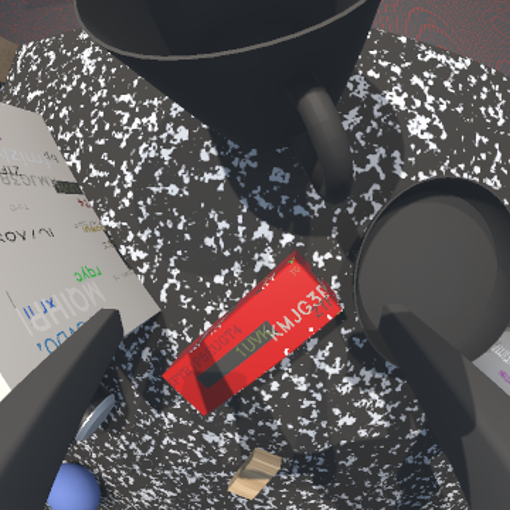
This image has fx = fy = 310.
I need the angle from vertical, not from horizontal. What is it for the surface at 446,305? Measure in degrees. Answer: 90°
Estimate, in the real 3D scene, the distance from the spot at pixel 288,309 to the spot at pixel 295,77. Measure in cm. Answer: 10.9 centimetres
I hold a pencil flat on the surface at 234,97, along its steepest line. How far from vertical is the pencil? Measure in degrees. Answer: 1°
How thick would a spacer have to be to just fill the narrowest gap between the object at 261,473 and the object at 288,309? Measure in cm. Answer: 6.4 centimetres
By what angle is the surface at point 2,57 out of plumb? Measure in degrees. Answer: 0°
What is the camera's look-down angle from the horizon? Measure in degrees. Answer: 79°
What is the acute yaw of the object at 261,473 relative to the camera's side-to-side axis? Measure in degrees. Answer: 65°
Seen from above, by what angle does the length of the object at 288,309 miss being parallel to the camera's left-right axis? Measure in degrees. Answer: 44°
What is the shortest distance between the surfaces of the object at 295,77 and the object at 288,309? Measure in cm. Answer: 3.3 centimetres
